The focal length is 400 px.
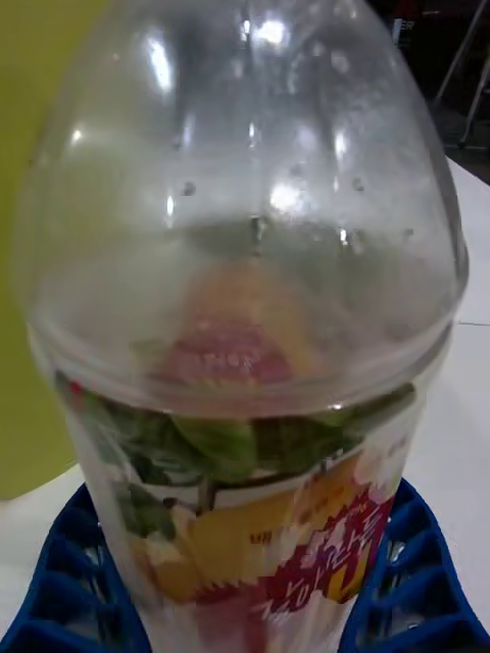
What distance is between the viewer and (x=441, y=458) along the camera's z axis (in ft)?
0.687

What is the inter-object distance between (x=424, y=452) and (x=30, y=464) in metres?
0.194

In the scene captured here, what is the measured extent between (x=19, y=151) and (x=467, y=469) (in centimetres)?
23.5

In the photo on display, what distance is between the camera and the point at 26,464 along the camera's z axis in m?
0.174

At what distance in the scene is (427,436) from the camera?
22.1 centimetres

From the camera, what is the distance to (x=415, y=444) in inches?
8.49

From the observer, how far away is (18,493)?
183mm

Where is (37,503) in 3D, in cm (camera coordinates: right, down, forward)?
(-9.4, 8.0, 18.3)

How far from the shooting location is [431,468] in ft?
0.669

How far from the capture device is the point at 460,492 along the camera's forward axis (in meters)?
0.194

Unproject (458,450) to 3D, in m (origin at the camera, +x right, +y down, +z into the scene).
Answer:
(0.117, 0.065, 0.214)

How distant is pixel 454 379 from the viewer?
0.259 meters

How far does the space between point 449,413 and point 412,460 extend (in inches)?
1.83

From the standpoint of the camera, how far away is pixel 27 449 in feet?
0.554

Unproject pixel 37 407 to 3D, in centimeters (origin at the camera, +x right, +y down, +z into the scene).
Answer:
(-8.2, 3.1, 16.0)
